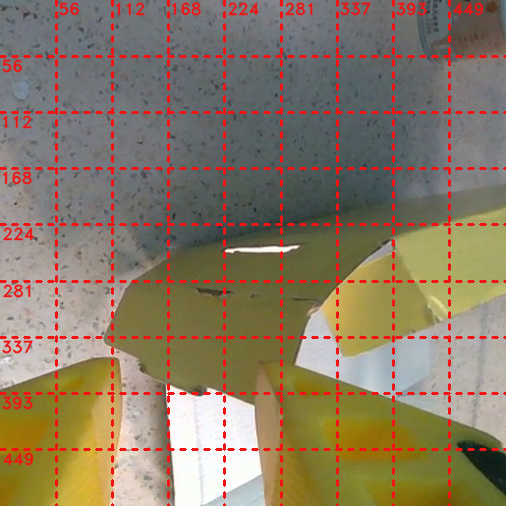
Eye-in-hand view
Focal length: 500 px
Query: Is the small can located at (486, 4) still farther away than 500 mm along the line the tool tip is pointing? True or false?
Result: False
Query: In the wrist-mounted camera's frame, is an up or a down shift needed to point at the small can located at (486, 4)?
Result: Up
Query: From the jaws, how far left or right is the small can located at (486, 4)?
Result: Right: 209 mm
